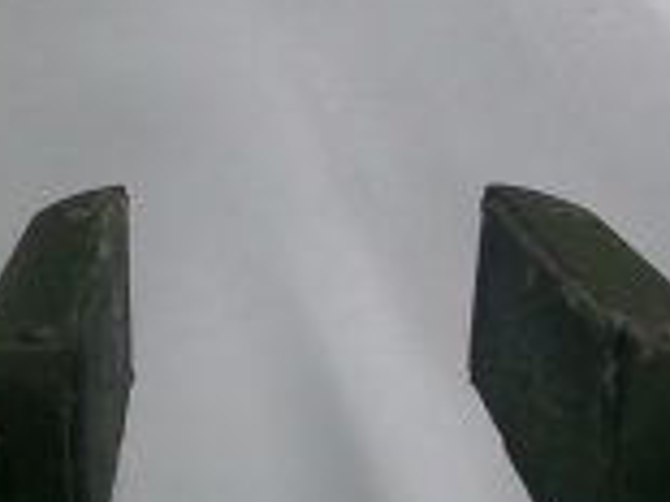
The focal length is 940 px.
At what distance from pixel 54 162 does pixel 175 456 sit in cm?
8.6

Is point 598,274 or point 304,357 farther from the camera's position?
point 304,357

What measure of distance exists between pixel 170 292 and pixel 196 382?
23mm

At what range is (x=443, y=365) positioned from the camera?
0.622ft

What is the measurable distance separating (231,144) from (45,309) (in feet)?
0.497

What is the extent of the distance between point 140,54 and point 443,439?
0.425 feet

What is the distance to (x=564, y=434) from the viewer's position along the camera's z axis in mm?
85

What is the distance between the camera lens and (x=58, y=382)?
0.234ft

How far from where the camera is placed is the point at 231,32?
0.799 ft

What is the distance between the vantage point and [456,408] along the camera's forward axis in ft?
0.606

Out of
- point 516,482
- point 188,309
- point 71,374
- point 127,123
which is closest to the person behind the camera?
point 71,374

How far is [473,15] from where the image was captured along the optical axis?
0.233 metres

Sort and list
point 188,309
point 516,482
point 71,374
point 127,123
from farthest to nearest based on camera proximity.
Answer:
1. point 127,123
2. point 188,309
3. point 516,482
4. point 71,374

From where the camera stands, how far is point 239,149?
0.224 metres

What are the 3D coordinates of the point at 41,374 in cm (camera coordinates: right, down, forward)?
(-2.3, 1.0, 7.1)

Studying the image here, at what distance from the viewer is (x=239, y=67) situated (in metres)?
0.237

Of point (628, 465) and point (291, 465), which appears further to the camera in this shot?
point (291, 465)

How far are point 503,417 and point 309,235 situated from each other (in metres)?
0.114

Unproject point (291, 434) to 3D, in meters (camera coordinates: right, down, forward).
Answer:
(-0.009, 0.036, 0.187)

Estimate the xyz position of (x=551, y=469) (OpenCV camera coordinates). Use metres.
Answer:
(0.019, 0.020, 0.088)

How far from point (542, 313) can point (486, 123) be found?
0.437ft

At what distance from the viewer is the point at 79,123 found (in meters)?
0.236
